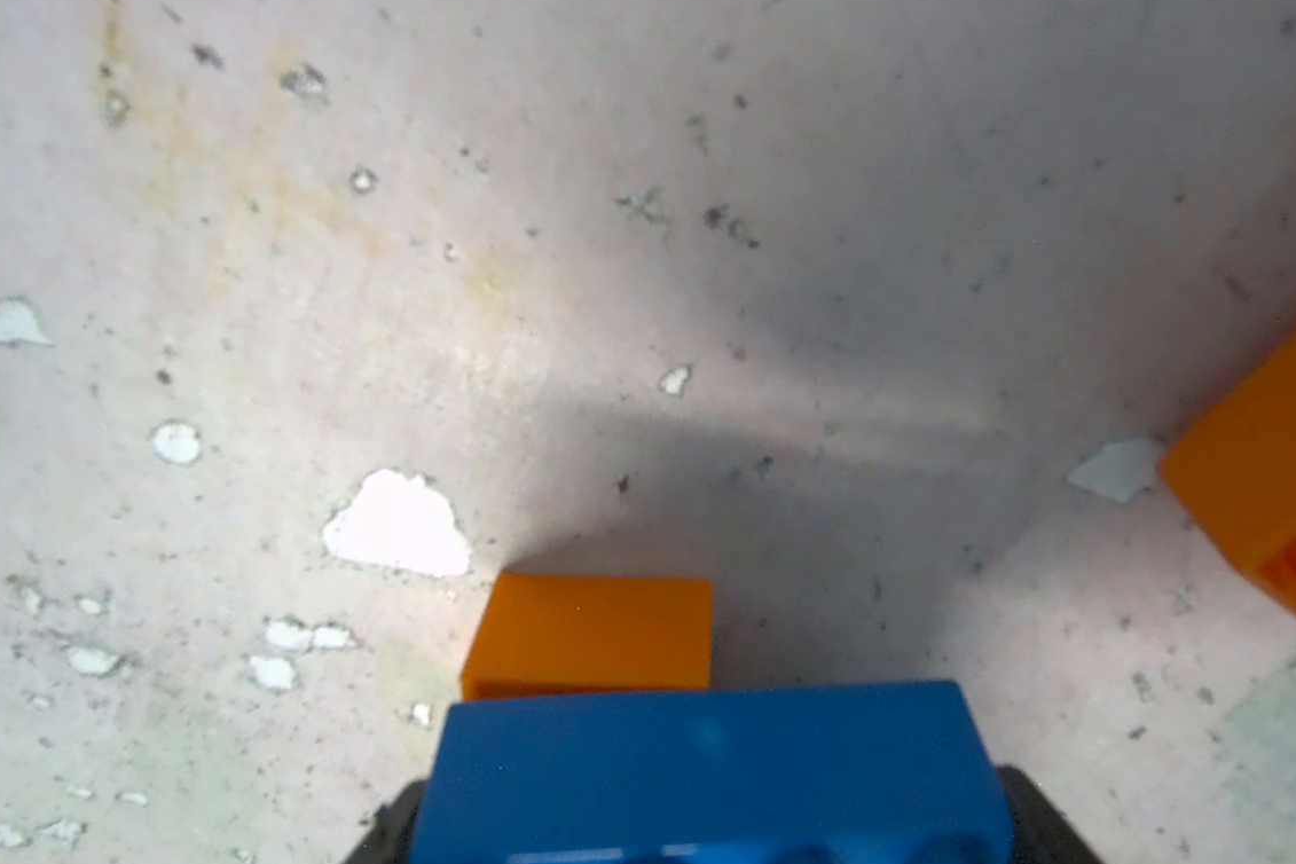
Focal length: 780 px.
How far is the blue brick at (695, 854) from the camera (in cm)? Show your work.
Real span ~ 6.1 cm
Endpoints: (409, 854), (1012, 854)
Span in the image = 1012 - 409 = 603 px
Depth = focal length * real span / span in the image = 780 * 6.1 / 603 = 7.9 cm
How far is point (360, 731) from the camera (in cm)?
13.2
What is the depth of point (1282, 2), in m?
0.080
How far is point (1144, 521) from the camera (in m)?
0.108
